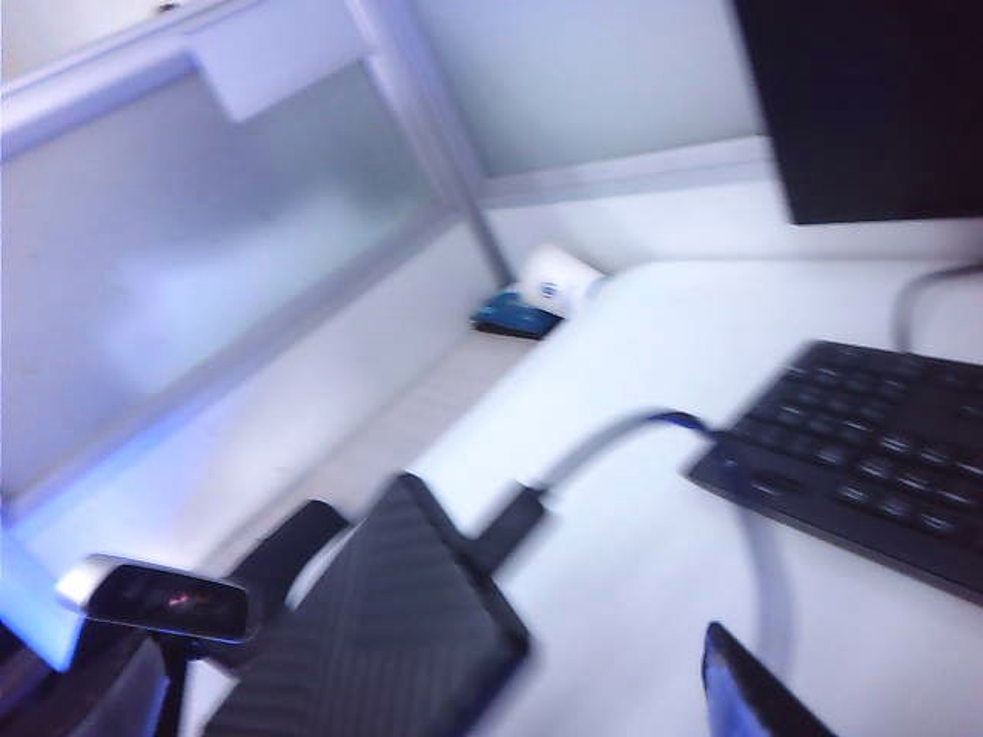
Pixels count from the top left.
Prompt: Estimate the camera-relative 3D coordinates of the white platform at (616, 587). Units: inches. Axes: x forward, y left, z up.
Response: [15.3, -2.5, -4.8]

